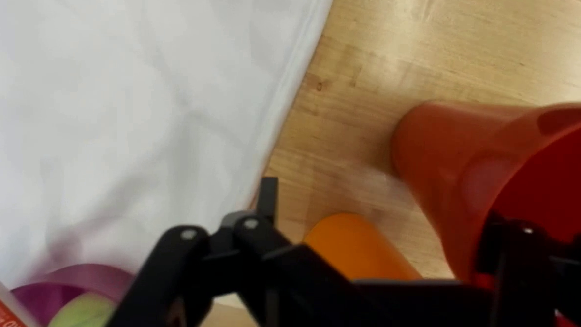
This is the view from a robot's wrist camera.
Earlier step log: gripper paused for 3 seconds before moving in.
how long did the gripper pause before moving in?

3 seconds

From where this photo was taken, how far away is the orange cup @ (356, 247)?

8.3in

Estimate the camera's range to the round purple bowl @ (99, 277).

9.5in

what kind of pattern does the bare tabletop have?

wood grain

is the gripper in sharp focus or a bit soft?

a bit soft

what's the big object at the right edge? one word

cup

